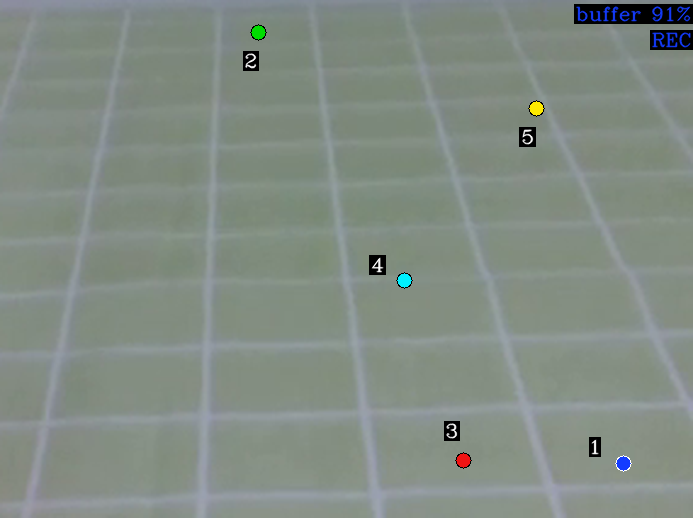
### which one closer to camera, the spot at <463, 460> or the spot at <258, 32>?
The spot at <463, 460>.

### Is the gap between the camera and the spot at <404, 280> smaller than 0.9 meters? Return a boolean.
True

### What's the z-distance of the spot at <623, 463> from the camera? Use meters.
About 0.444 meters.

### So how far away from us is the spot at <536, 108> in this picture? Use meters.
About 0.693 meters.

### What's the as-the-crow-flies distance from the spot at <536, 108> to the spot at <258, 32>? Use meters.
About 0.177 meters.

